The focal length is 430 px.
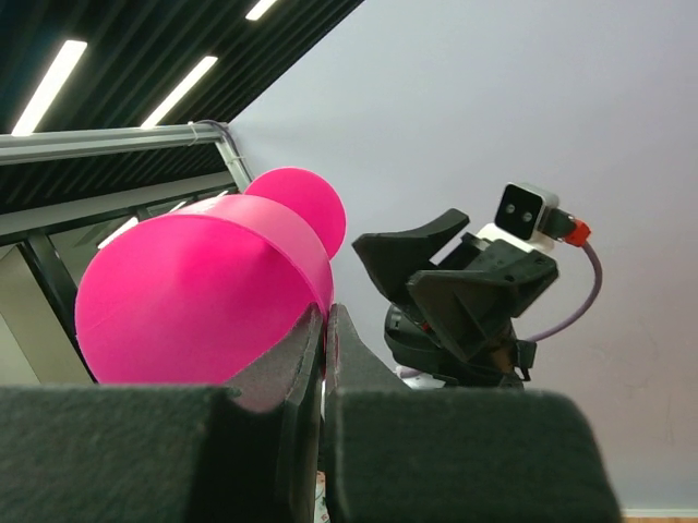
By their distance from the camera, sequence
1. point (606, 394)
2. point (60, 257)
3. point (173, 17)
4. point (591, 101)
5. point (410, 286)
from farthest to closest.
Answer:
point (60, 257), point (173, 17), point (606, 394), point (591, 101), point (410, 286)

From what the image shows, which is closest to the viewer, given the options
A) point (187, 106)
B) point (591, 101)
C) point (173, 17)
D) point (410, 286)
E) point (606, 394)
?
point (410, 286)

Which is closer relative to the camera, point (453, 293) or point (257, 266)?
point (257, 266)

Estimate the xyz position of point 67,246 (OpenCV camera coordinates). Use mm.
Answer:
(-2622, -111, 3953)

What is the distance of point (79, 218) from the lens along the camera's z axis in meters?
3.858

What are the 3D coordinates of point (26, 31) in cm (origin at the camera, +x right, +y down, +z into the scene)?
(-140.8, -100.5, 185.7)

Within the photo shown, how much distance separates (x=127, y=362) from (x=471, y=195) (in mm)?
635

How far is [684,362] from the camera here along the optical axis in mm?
622

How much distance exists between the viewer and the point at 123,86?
2576mm

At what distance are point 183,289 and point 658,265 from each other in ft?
2.196

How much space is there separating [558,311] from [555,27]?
0.422m

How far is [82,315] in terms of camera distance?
0.453 feet

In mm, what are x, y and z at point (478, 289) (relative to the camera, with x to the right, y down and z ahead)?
(89, 21, 286)

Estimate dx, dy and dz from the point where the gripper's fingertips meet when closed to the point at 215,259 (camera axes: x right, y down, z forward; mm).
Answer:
(-48, -19, 28)

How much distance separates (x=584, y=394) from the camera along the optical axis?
0.710 m

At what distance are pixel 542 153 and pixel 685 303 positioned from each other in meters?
0.294

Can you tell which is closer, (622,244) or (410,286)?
(410,286)

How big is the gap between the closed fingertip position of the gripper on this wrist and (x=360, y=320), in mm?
745

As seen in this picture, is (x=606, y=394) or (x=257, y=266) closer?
(x=257, y=266)

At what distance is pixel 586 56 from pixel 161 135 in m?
0.690

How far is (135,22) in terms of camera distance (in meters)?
2.126

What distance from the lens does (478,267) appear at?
329 millimetres

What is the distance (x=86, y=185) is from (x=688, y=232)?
167.59 inches

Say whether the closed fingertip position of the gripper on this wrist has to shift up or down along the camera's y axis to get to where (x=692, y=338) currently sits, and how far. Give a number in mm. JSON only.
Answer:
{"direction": "down", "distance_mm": 96}

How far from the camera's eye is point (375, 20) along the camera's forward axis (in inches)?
27.01

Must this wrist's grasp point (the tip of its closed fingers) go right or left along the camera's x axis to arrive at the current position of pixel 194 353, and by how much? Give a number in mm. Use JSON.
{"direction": "left", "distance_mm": 53}

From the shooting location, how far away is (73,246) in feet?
13.148
